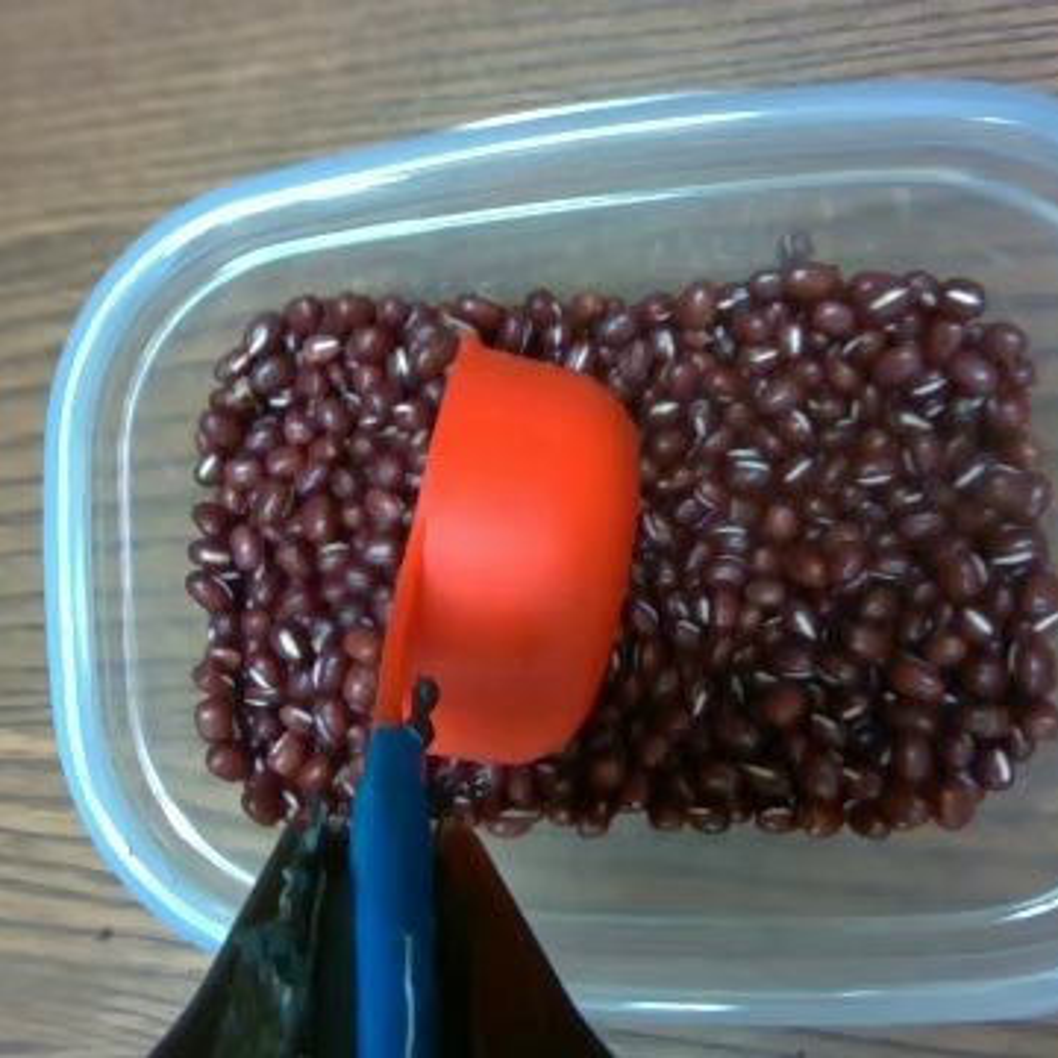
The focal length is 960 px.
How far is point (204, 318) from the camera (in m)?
0.148
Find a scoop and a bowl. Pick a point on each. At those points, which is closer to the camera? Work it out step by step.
Scoop: pixel (521, 542), depth: about 12.6 cm
Bowl: pixel (1018, 915), depth: about 17.4 cm
Depths: 12.6 < 17.4
Closer to the camera: scoop
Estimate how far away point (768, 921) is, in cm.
18.5
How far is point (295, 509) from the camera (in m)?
0.161
